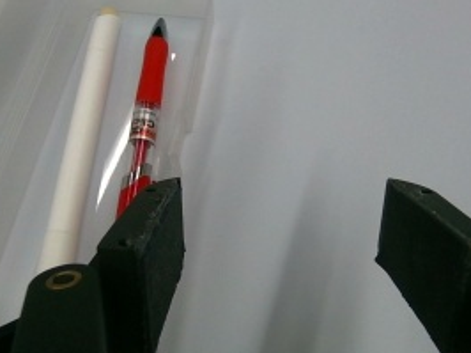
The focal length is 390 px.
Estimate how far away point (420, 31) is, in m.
0.21
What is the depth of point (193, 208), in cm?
16.7
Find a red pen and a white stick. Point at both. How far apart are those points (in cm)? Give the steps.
Red pen: pixel (144, 126), depth ≈ 16.9 cm
White stick: pixel (71, 192), depth ≈ 15.6 cm
Difference across the image ≈ 3.9 cm
Depth difference = 16.9 - 15.6 = 1.3 cm
Straight-line distance = sqrt(difference across the image^2 + depth difference^2) = sqrt(3.9^2 + 1.3^2) = 4.1 cm
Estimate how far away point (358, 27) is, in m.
0.21
